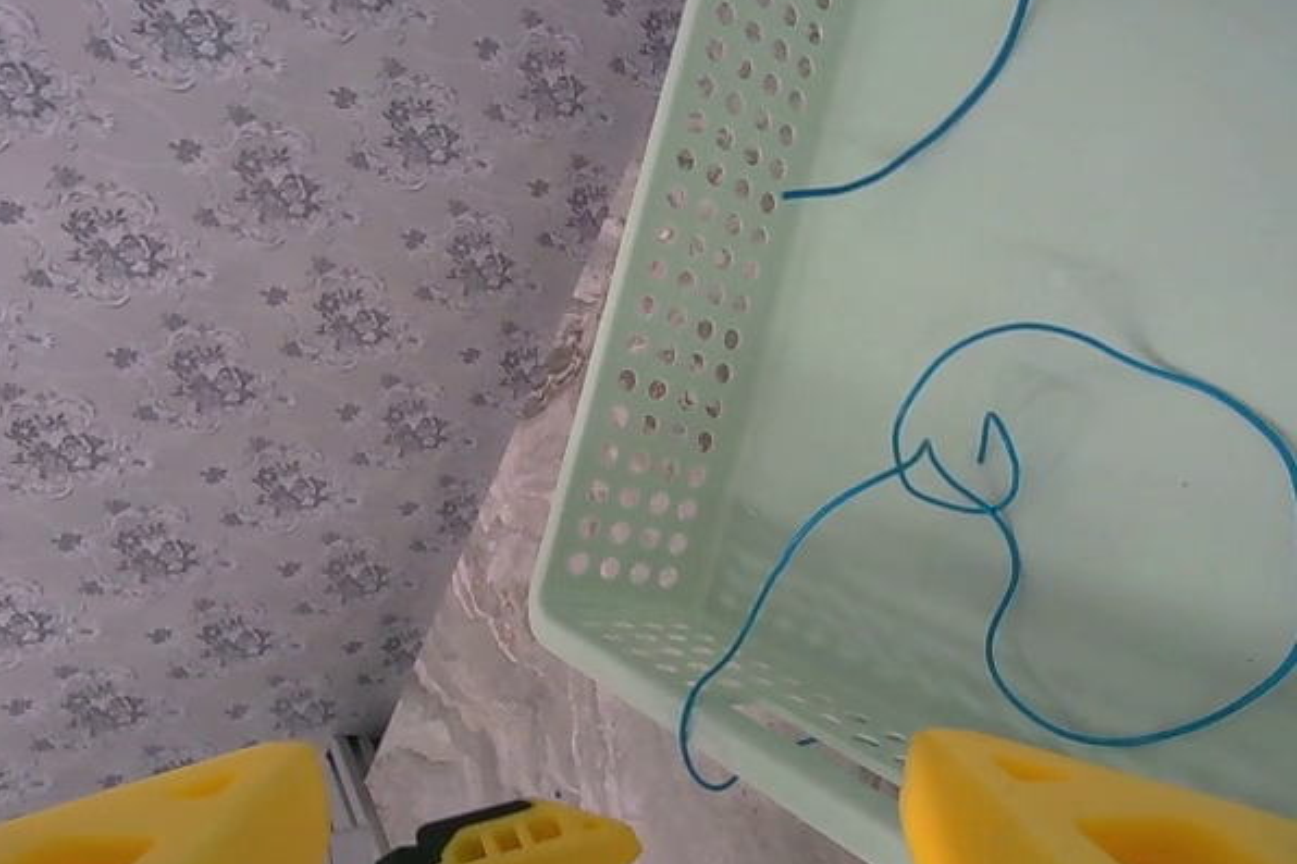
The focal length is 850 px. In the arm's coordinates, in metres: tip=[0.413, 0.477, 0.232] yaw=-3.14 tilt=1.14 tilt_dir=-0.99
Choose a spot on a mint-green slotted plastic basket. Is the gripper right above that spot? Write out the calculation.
Mint-green slotted plastic basket: at (1110, 201)
Spot straight below the gripper: (1231, 794)
Gap right in the image ≈ 0.018 m (measured in the arm's xy plane; from this camera angle, the point appears left of the landing spot)
Gap up in the image ≈ 0.171 m
Image right, in the arm's axes = (cos(yaw), sin(yaw)) = (cos(-3.14), sin(-3.14)) = (-1.000, -0.002)
Image up, in the arm's axes = (-sin(yaw), cos(yaw)) = (0.002, -1.000)
Move = gap right × image right + gap up × image up = 0.018 × (-1.000, -0.002) + 0.171 × (0.002, -1.000) = (-0.018, -0.171) m
Target = tip + move = (0.413, 0.477) + (-0.018, -0.171) = (0.395, 0.306) m
Distance to move = √((-0.018)² + (-0.171)²) = 0.172 m
Lined up (within 0.02 m)? 0.172 ≥ 0.02, so no
